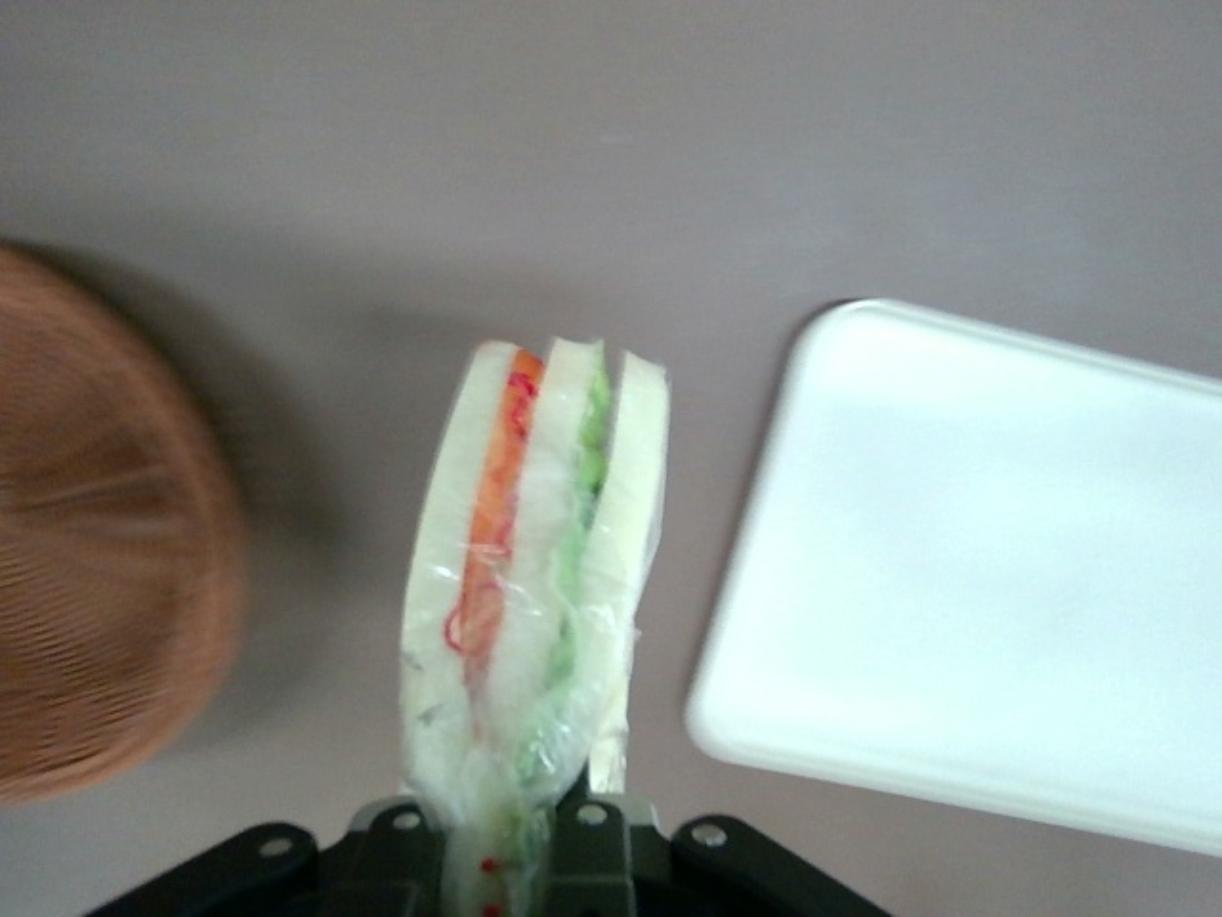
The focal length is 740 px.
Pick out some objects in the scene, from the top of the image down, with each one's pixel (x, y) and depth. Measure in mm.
1. brown wicker basket: [123, 530], 379 mm
2. white plastic tray: [972, 566], 400 mm

